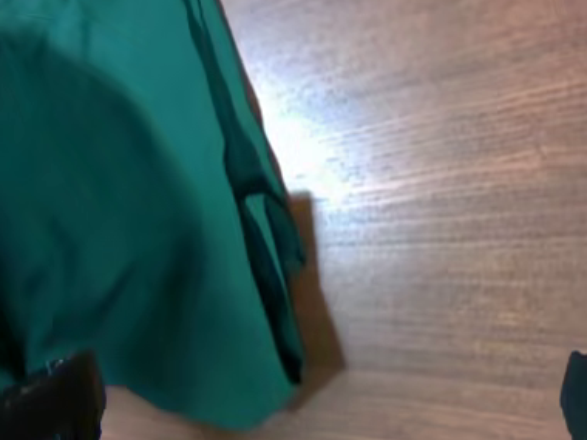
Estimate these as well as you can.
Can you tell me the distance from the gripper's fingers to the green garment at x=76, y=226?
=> 30.1 cm
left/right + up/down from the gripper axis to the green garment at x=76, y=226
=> 18.2 cm to the left, 8.9 cm down
